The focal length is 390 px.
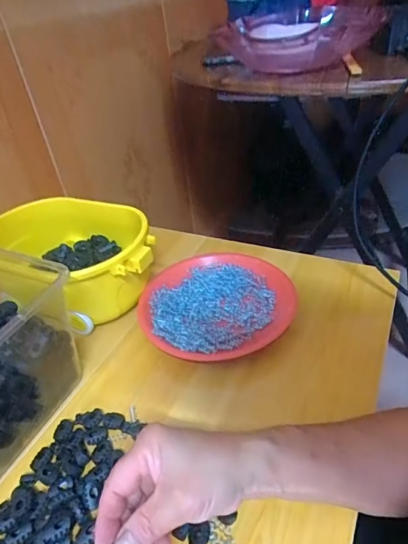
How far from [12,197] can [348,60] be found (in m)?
0.587

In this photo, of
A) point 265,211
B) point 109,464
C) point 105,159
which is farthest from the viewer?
point 265,211

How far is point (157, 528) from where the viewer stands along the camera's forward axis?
0.250 meters

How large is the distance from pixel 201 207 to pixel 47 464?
924 mm

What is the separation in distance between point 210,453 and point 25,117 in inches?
24.57

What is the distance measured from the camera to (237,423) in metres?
0.402

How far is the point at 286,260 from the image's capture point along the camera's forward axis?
0.567 meters

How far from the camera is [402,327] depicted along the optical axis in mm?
939

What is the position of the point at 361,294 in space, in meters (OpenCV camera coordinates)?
(0.208, 0.029, 0.516)

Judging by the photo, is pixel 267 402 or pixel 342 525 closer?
pixel 342 525

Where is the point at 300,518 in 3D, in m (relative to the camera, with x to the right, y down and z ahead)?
(0.075, 0.193, 0.306)

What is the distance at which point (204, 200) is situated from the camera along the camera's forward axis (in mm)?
1159

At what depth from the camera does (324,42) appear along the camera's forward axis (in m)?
0.568

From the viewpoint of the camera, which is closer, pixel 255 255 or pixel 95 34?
pixel 255 255

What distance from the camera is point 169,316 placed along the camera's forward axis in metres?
0.492

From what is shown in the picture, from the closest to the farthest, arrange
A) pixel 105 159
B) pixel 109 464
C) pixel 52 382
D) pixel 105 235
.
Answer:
pixel 109 464 → pixel 52 382 → pixel 105 235 → pixel 105 159

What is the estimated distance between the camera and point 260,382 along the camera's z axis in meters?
0.446

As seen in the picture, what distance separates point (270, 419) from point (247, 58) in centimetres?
53.6

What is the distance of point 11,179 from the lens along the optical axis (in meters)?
0.657

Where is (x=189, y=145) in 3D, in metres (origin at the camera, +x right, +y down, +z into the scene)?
(-0.037, -0.313, 0.968)

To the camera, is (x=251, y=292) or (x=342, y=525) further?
(x=251, y=292)

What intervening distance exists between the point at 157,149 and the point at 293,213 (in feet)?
1.400

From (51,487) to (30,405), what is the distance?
8.2 centimetres
